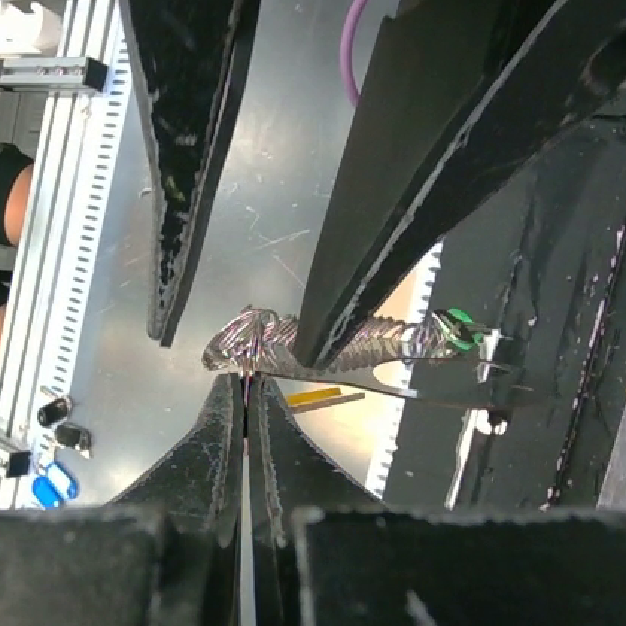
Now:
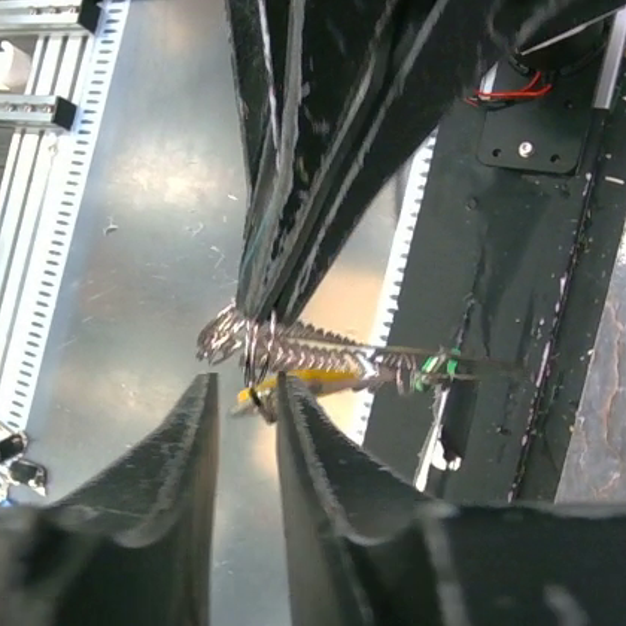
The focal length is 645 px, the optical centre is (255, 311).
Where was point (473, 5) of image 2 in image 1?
moved
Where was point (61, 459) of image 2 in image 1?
[104, 423]
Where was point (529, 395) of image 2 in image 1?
[581, 356]
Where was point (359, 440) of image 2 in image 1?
[401, 404]
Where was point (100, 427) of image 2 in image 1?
[141, 390]
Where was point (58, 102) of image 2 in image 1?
[89, 62]
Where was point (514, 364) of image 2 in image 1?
[565, 323]
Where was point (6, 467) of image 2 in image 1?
[52, 430]
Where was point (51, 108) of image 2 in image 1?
[82, 69]
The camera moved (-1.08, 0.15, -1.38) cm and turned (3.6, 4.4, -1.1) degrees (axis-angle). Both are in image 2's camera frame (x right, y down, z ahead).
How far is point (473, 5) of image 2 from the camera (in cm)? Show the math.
Same point in image 1: it moved, so can't triangulate
Depth by eye ≈ 9.3 cm
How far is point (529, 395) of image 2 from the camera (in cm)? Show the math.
Same point in image 1: (581, 356)
Lens distortion: small
Corrected for the turn = (581, 356) rotated by (-3.6, -4.4, 1.1) degrees = (522, 400)
Disparity in x = 522 - 529 = -7 px, too small to triangulate
Depth by eye ≈ 45.2 cm
